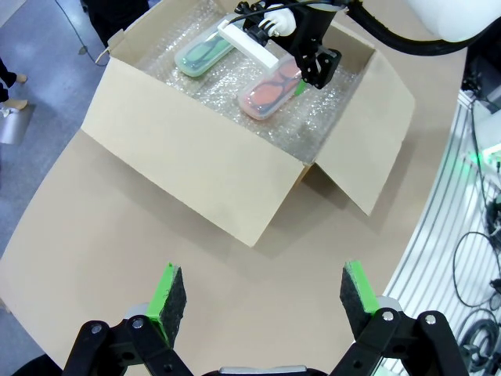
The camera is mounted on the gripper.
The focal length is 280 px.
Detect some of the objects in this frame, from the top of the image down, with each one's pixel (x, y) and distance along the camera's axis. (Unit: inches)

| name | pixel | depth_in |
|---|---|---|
| pink plastic case | [261, 99] | 17.6 |
| bubble wrap | [300, 128] | 17.5 |
| cardboard box | [222, 171] | 14.0 |

